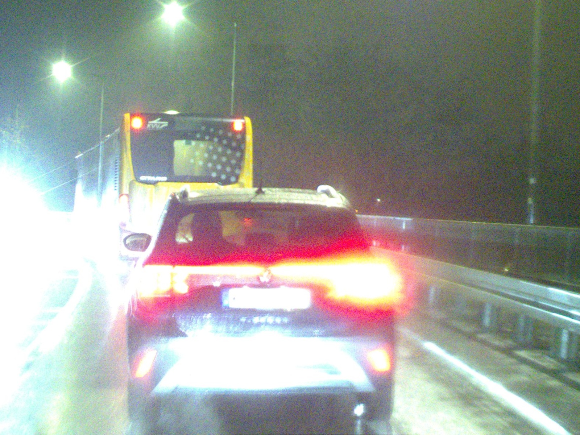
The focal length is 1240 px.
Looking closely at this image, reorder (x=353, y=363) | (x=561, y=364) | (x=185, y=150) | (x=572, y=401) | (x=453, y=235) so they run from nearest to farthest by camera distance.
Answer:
(x=353, y=363) → (x=572, y=401) → (x=561, y=364) → (x=185, y=150) → (x=453, y=235)

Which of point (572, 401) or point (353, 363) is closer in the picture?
point (353, 363)

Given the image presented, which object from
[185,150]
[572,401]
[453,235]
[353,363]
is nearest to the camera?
[353,363]

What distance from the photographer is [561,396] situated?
8997mm

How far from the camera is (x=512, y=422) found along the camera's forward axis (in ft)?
27.3

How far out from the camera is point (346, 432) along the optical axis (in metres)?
7.07

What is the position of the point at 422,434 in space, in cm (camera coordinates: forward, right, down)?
(727, 78, 126)

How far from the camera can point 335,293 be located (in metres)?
7.07

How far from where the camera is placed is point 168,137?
73.7 feet

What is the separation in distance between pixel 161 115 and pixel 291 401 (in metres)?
15.8

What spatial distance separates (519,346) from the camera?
12.0m

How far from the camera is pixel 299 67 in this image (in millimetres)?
7011

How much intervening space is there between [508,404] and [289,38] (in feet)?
11.2

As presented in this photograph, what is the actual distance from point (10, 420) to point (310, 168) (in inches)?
113

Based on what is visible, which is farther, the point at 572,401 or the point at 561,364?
the point at 561,364

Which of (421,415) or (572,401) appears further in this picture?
(572,401)

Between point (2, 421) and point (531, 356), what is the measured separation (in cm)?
506

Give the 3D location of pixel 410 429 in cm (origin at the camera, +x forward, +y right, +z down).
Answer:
(705, 69, 120)

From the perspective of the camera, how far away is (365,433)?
700 centimetres

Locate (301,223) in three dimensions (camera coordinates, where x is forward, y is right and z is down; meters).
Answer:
(7.17, 0.06, 0.04)

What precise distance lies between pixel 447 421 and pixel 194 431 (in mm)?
1451

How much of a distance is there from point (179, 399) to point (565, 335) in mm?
4553

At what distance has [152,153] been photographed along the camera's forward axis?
22.4 m
